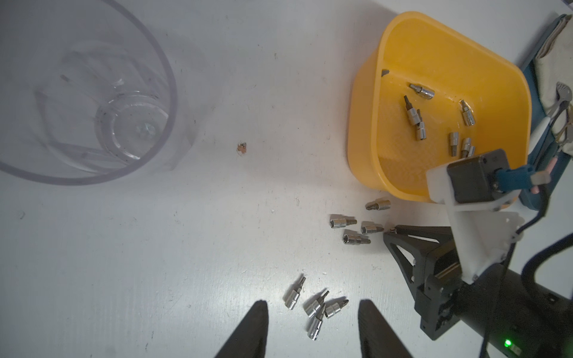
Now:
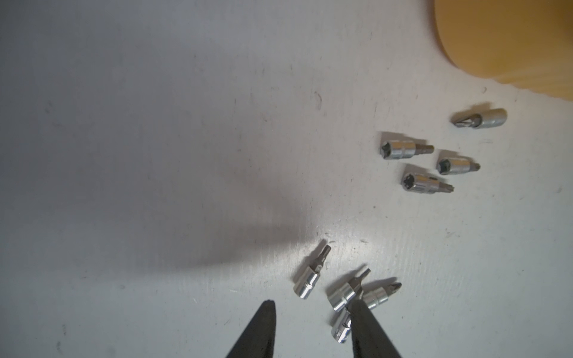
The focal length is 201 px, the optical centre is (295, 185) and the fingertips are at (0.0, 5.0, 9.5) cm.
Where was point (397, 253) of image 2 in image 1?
[344, 281]
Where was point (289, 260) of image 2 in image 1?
[282, 286]
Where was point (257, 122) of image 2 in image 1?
[268, 214]
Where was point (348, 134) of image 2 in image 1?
[312, 216]
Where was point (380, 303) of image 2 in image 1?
[336, 312]
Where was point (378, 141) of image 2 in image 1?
[328, 219]
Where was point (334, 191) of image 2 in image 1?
[307, 246]
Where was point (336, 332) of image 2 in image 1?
[310, 334]
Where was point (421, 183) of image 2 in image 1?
[351, 239]
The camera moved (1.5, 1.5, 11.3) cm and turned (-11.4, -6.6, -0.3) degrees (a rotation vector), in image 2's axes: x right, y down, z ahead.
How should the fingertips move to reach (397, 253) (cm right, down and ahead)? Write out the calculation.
In image 1: (344, 281)
Lens distortion: small
With the camera's turn undone = (344, 281) rotated by (11.4, 6.6, 0.3) degrees = (365, 238)
Disparity in x = 365 - 397 = -32 px
Pixels from centre = 365 - 295 = 70 px
Depth = (focal length * move right - pixels from centre * move ahead) / disparity = (201 * 1.5 - 70 * 11.3) / (-32) = (301.5 - 791) / (-32) = -489.5 / (-32) = 15.3 cm
Right of the camera ≈ 7.7 cm
Down from the camera ≈ 4.8 cm
From the fingertips = (right, down, depth) - fingertips = (7.7, 4.8, 15.3) - (0.0, 5.0, 9.5) = (7.7, -0.2, 5.8) cm
Is that point where the fingertips would close? no
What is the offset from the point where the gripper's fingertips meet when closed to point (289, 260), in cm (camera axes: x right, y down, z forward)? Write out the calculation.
In image 1: (282, 286)
Lens distortion: small, but non-square pixels can throw off triangulation
Estimated depth ≈ 12.4 cm
Right of the camera ≈ -0.4 cm
Down from the camera ≈ 4.3 cm
From the fingertips = (right, down, depth) - fingertips = (-0.4, 4.3, 12.4) - (0.0, 5.0, 9.5) = (-0.4, -0.7, 2.9) cm
Is that point where the fingertips would close? no
